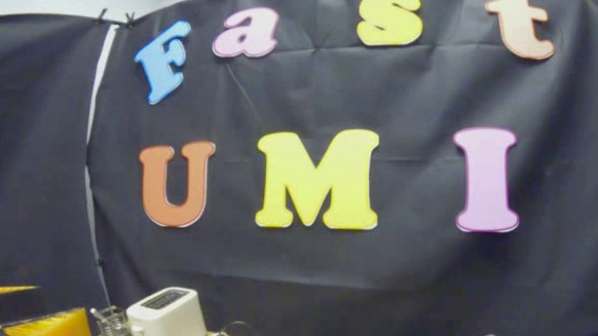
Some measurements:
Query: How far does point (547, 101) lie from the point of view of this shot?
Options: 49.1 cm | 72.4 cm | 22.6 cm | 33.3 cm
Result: 72.4 cm
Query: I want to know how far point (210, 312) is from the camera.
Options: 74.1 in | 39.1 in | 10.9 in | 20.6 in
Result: 39.1 in
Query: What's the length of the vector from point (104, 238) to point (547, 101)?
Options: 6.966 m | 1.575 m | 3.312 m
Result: 1.575 m
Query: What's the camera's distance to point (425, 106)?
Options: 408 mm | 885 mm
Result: 885 mm
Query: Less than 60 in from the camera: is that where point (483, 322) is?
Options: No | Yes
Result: Yes
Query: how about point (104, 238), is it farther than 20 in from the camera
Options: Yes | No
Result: Yes
